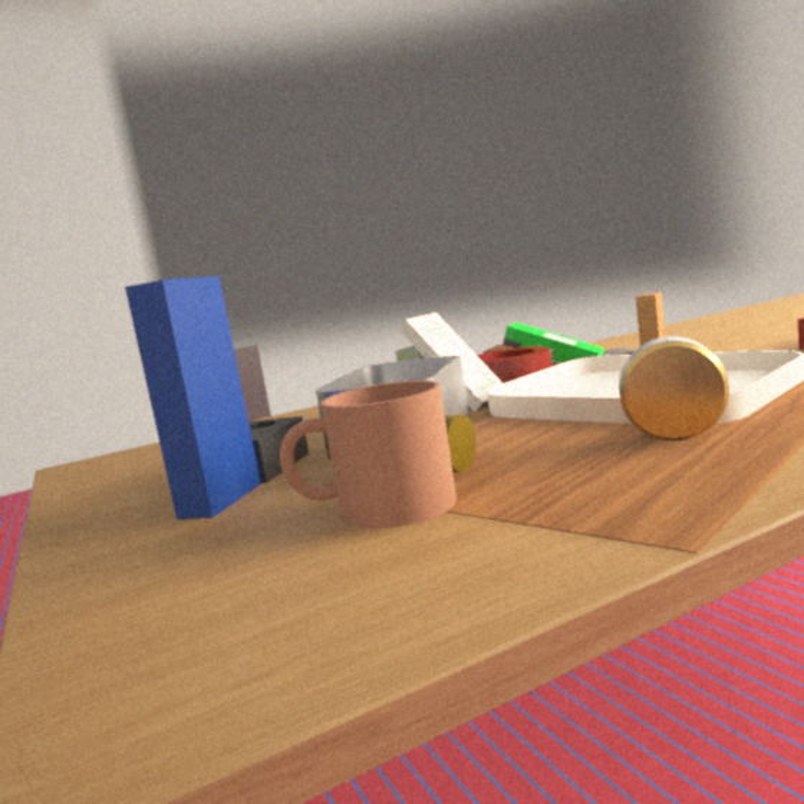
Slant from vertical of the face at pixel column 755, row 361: 0°
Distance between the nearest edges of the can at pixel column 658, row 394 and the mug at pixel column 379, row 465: 6.5 inches
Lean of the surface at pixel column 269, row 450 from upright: 0°
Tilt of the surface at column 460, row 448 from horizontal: 90°
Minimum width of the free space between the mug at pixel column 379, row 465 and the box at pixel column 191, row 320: 3.6 inches
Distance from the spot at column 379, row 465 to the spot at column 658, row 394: 9.9 inches
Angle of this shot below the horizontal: 10°
